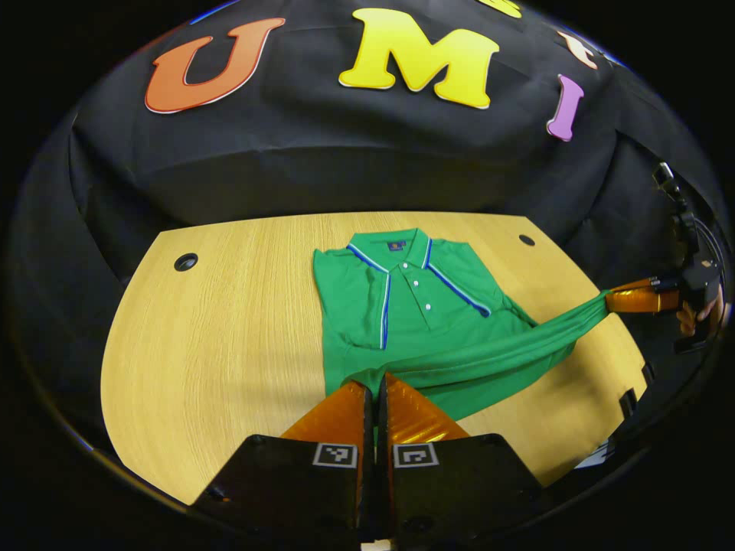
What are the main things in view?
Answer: Green polo shirt, wooden table, two grippers, colourful letters, black fabric backdrop
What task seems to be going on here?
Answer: Folding a shirt
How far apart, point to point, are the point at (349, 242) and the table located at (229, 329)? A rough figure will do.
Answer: ~27 centimeters
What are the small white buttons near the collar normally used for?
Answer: Fastening the neck opening
